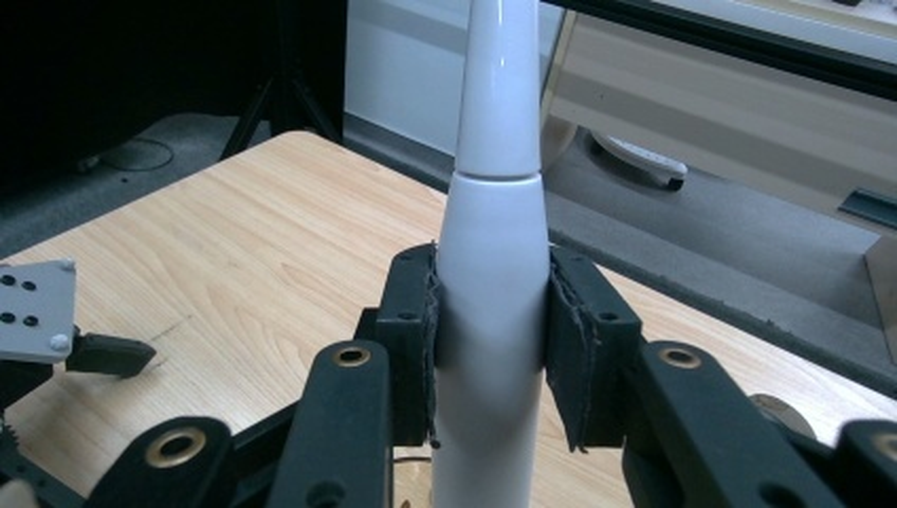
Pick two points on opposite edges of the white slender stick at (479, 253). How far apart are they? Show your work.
Real size: about 2.1 cm
Edge pixels: (438, 252), (546, 255)
Apparent size = sqrt((546 - 438)^2 + (255 - 252)^2) = 108 px
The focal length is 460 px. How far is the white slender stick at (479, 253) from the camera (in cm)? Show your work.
Distance from the camera = focal length * real size / apparent size = 460 * 2.1 / 108 = 8.9 cm
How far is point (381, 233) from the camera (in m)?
0.427
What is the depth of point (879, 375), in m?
1.130
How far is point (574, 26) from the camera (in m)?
1.130
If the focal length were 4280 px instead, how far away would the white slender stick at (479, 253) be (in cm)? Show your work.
Distance from the camera = focal length * real size / apparent size = 4280 * 2.1 / 108 = 83.2 cm
